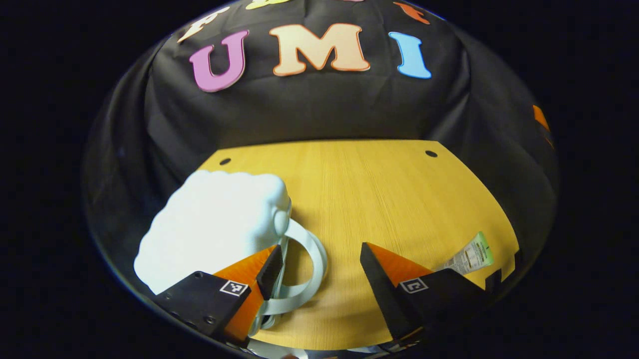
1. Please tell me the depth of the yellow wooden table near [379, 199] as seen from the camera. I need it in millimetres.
approximately 348mm
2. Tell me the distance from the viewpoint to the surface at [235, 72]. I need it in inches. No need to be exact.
approximately 16in
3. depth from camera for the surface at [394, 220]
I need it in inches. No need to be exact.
approximately 12in
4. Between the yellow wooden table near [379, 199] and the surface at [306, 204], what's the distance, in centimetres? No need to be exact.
approximately 17cm
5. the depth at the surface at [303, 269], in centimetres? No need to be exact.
approximately 23cm
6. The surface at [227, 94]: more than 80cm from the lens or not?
no
